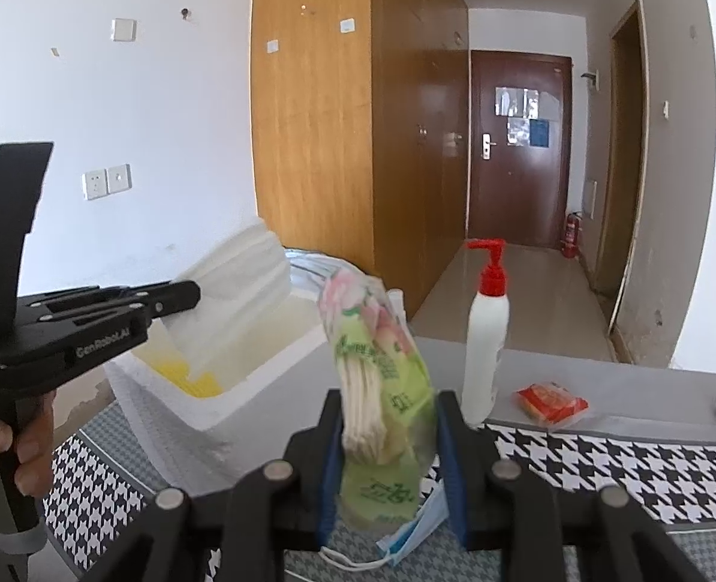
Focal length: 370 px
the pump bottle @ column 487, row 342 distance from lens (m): 0.33
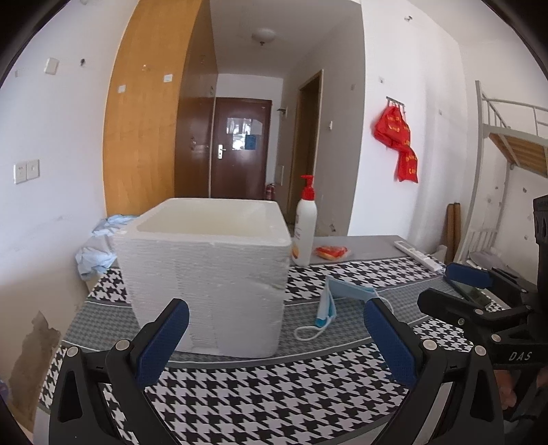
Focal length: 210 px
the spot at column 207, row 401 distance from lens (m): 0.17
